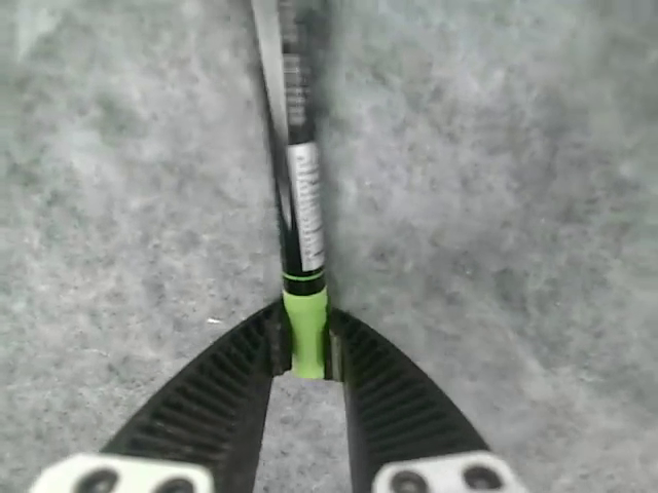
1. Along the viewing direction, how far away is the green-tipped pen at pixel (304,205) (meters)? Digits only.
0.108
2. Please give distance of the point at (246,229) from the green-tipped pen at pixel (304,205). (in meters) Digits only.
0.018
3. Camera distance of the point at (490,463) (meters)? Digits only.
0.078
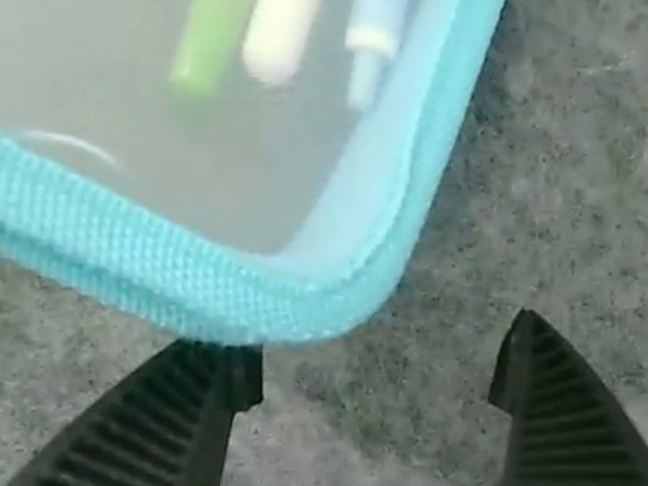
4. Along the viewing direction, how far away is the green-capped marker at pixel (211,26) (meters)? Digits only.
0.164
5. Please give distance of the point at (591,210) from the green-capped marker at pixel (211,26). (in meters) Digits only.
0.115
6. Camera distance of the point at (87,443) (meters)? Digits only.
0.093
